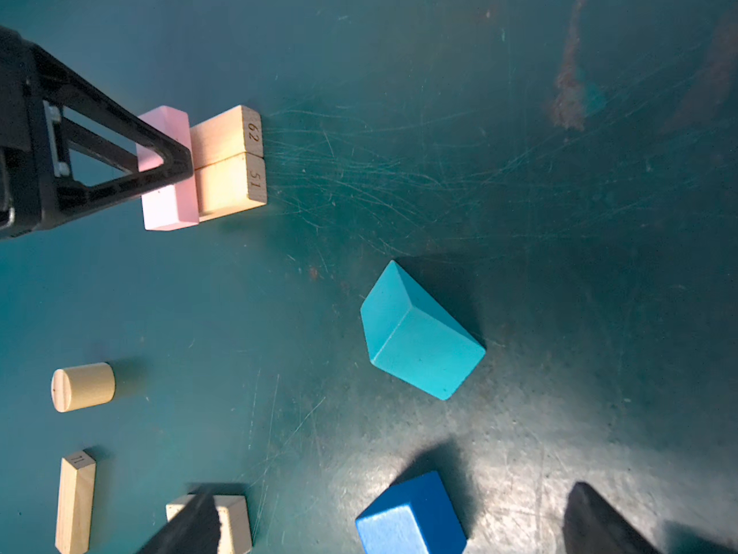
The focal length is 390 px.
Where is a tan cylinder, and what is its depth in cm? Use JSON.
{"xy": [82, 387], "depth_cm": 28.4}
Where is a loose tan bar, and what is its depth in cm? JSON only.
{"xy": [75, 504], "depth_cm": 31.0}
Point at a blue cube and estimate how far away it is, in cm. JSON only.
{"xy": [408, 536], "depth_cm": 14.8}
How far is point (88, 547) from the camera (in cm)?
32.5
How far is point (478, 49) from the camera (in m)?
0.163
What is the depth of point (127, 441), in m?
0.296
